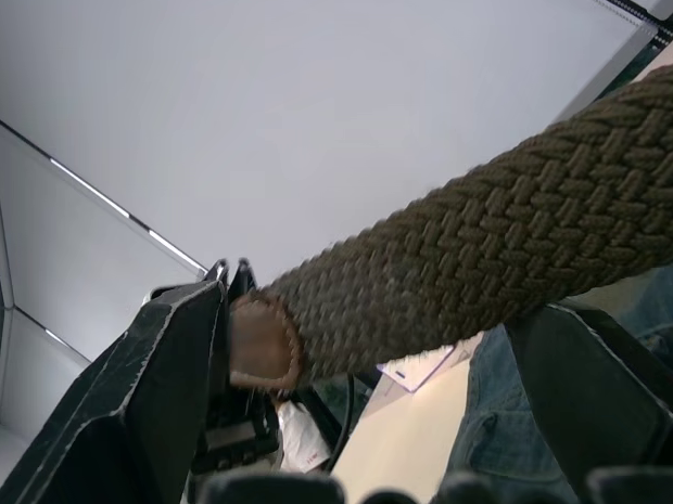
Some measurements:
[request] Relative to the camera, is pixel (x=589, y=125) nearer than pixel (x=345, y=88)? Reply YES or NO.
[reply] YES
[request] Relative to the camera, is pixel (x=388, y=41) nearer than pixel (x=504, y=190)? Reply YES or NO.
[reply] NO
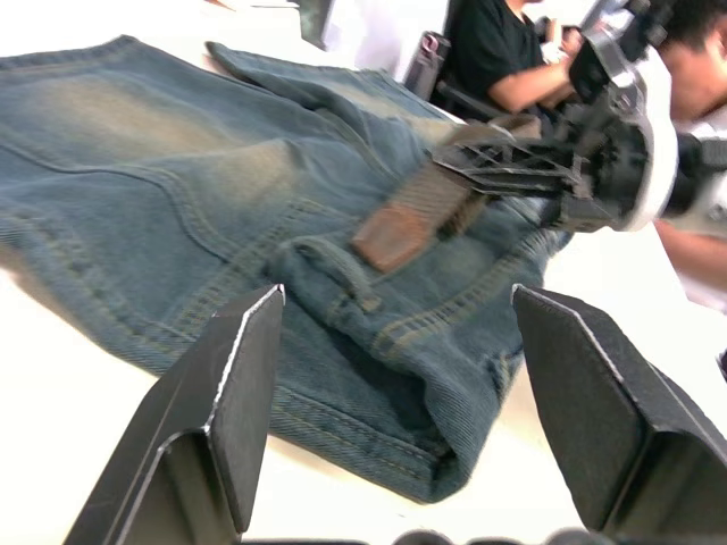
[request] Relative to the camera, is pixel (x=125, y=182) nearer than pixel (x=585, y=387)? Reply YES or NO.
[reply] NO
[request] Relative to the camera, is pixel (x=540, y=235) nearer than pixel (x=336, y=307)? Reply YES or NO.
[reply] NO
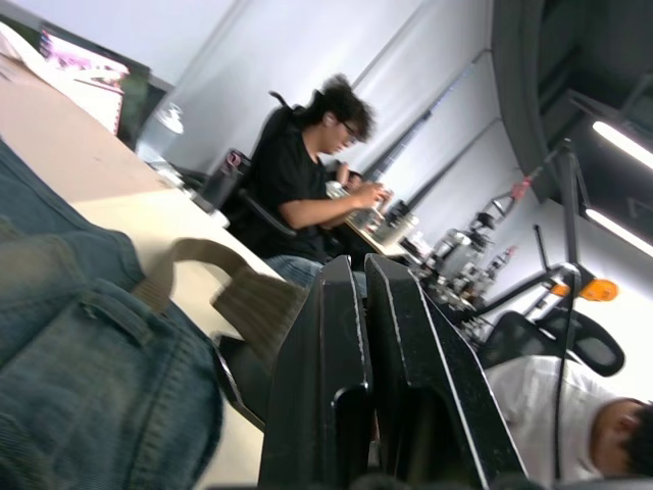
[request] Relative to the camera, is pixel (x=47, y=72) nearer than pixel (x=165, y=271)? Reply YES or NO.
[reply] NO
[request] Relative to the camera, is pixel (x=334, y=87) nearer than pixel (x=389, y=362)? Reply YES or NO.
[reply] NO
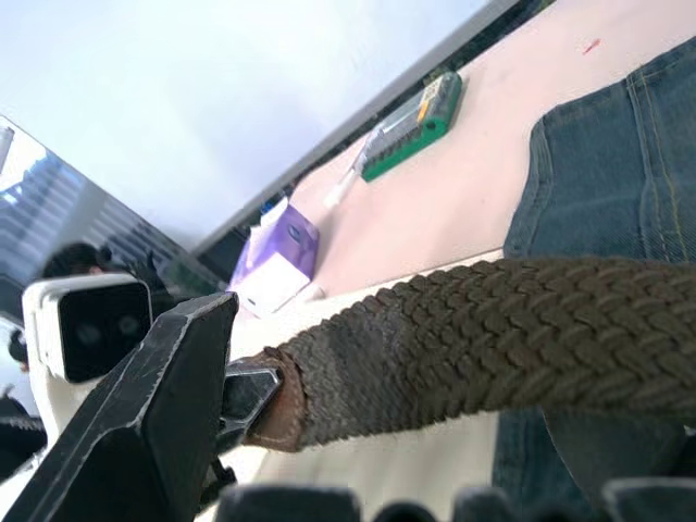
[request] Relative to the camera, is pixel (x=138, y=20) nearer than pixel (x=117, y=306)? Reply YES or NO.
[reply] NO
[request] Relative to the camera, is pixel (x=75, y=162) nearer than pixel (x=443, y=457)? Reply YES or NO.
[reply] NO
